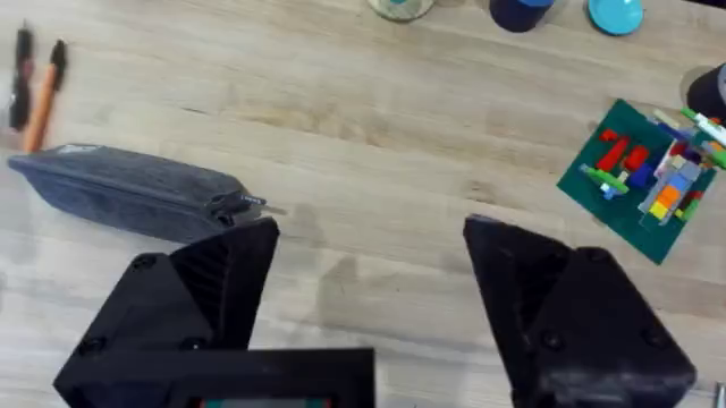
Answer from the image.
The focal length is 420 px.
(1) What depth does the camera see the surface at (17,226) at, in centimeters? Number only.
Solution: 46.6
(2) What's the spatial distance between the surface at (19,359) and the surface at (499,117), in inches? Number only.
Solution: 24.3
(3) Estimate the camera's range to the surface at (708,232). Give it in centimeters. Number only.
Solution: 53.4
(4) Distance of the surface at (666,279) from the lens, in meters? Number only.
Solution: 0.516
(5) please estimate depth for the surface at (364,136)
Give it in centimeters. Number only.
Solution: 52.3
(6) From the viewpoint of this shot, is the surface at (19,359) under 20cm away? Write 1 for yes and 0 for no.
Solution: 0
